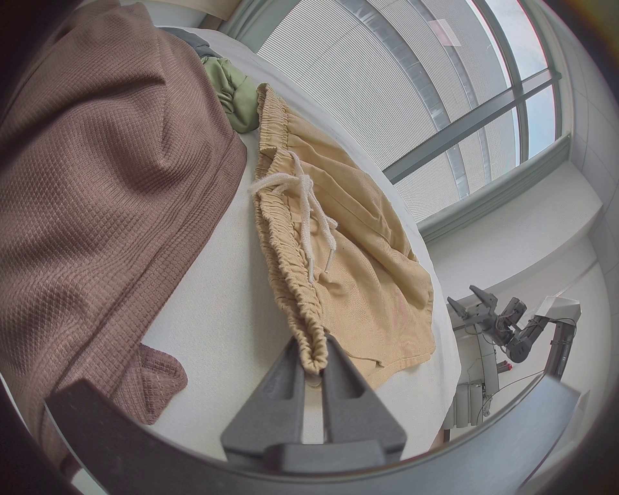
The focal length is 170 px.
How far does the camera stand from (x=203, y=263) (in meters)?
0.089

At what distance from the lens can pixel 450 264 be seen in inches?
59.43

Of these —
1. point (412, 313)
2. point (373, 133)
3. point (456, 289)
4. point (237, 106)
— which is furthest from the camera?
point (456, 289)

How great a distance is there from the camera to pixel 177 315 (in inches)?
2.67

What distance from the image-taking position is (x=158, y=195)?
0.072m

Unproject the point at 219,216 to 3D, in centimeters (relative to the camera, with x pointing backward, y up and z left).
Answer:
(-10.5, 2.2, 6.0)

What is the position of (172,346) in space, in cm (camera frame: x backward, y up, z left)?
(-6.0, -4.8, 6.6)

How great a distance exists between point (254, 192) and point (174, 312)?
4.11 inches

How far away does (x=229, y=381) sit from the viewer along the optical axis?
68 millimetres

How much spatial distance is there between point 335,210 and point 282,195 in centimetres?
6.6

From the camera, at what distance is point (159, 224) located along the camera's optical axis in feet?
0.218

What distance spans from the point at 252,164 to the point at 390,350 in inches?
10.61

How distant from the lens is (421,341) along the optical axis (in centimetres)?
22.8

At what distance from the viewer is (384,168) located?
1303 mm

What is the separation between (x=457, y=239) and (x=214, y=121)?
2269 mm

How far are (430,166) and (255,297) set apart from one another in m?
1.668

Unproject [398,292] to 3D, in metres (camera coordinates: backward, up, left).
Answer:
(-0.248, -0.073, -0.150)

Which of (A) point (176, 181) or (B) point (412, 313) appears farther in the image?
(B) point (412, 313)

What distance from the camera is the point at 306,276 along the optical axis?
0.103 meters

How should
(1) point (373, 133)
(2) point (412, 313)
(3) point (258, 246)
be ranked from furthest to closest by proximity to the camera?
(1) point (373, 133)
(2) point (412, 313)
(3) point (258, 246)

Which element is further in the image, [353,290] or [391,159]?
[391,159]

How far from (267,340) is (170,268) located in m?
0.069

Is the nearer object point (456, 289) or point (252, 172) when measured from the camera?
point (252, 172)
